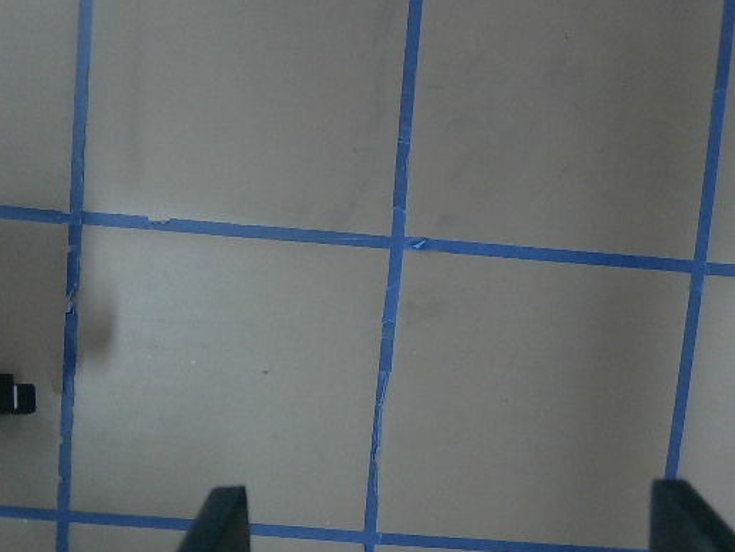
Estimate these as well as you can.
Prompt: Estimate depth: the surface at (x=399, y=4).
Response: ~484 mm

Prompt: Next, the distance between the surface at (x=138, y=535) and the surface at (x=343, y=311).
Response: ~245 mm

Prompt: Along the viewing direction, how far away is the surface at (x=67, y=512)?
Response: ~540 mm

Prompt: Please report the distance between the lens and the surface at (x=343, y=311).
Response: ~515 mm

